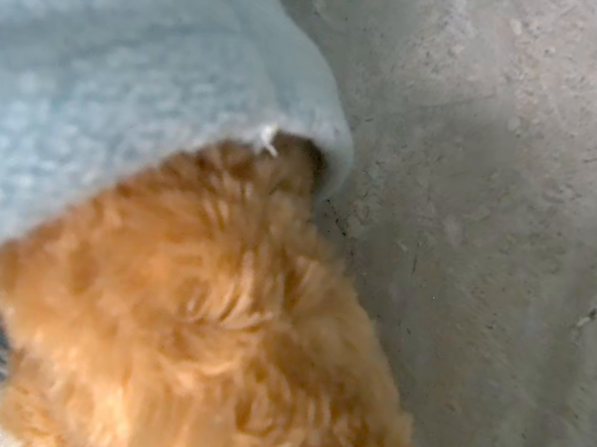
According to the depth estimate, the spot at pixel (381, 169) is 4.9 inches from the camera.
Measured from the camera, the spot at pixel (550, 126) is 4.3 inches away.
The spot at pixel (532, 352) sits 4.2 inches from the camera.
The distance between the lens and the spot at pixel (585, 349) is 4.1 inches.
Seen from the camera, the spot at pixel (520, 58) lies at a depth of 4.4 inches.
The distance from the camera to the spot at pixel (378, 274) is 4.9 inches.
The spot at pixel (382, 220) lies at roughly 4.9 inches from the camera.
